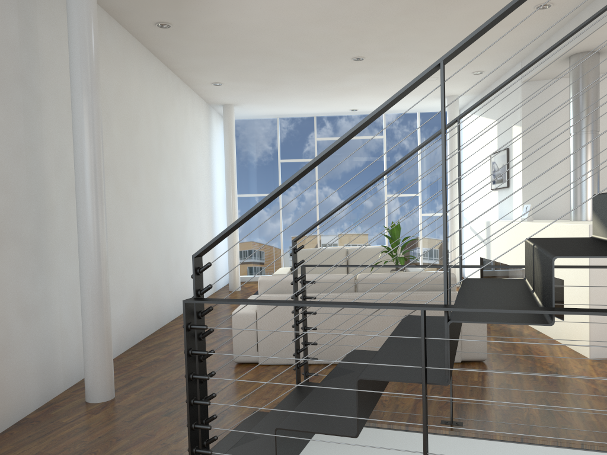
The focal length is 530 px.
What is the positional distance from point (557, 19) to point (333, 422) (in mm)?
3834

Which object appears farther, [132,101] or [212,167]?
[212,167]

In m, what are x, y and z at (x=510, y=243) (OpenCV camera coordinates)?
(1.85, 0.02, 4.68)

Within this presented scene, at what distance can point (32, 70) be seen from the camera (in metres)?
2.72

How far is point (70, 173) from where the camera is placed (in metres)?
3.09

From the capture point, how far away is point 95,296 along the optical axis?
2726 mm

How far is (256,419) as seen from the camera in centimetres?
247

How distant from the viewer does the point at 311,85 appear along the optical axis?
5844 millimetres

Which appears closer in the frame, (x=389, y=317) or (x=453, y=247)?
(x=389, y=317)

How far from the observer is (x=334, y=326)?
3.31 m

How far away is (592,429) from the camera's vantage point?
2.24 metres

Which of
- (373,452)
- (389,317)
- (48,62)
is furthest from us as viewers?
(389,317)

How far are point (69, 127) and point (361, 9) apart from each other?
214 cm

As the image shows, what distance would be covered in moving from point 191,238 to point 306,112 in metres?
2.77

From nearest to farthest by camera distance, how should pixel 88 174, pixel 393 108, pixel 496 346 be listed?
pixel 88 174, pixel 496 346, pixel 393 108

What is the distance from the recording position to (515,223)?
179 inches

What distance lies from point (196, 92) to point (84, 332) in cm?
396

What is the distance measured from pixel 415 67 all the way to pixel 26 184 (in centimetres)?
393

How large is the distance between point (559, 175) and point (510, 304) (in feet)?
13.4

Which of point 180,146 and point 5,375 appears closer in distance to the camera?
point 5,375

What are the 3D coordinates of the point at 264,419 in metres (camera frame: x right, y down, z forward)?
(-0.15, 0.69, 2.03)

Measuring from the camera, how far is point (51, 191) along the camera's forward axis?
288 cm

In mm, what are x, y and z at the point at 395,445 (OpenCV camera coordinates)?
(412, 915, 2350)
